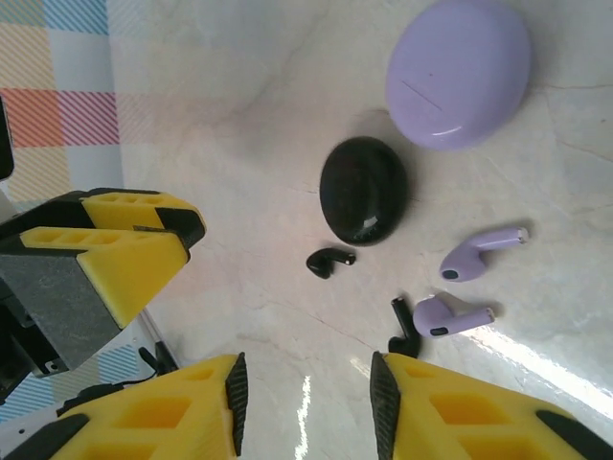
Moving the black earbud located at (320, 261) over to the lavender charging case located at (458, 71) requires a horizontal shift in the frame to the right.
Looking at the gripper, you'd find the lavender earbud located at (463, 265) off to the right in this shot.
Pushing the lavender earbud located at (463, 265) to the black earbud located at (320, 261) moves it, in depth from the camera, farther
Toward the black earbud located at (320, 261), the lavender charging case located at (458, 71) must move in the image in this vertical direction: down.
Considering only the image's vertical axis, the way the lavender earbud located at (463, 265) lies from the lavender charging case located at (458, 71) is down.
